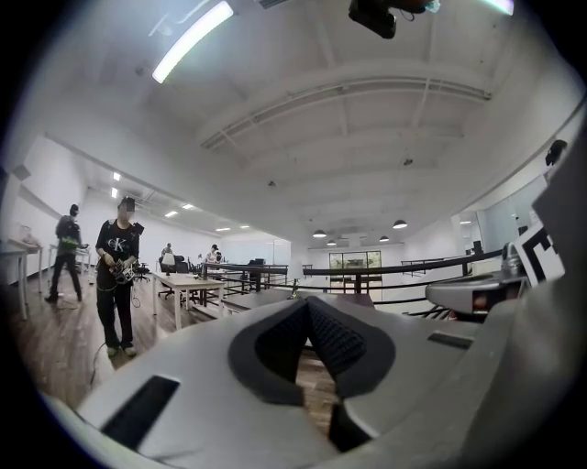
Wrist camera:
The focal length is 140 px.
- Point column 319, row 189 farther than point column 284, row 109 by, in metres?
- Approximately 2.86 m.
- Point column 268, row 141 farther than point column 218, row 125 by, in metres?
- Approximately 0.72 m.
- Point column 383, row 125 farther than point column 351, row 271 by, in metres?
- Approximately 0.57 m.
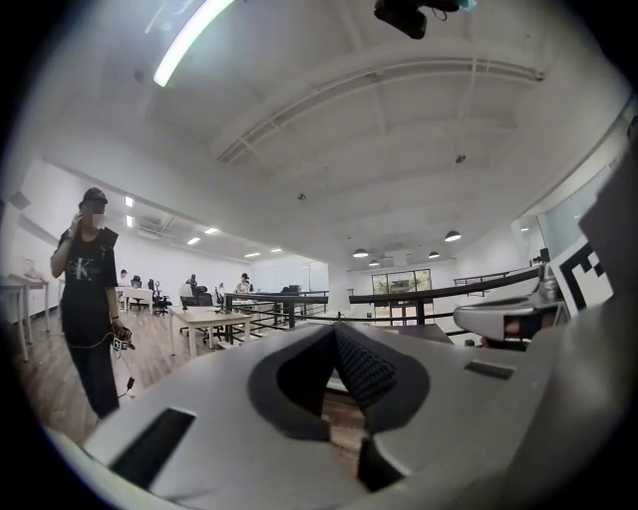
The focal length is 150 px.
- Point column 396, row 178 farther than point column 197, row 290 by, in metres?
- Approximately 0.67 m.
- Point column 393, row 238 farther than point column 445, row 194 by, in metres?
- Approximately 2.69 m.
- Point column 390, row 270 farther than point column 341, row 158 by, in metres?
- Approximately 4.07 m.
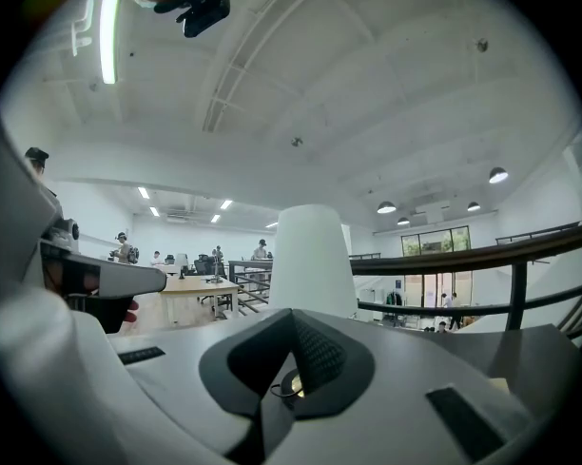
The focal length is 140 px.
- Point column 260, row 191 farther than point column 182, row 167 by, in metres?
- Approximately 0.95 m.
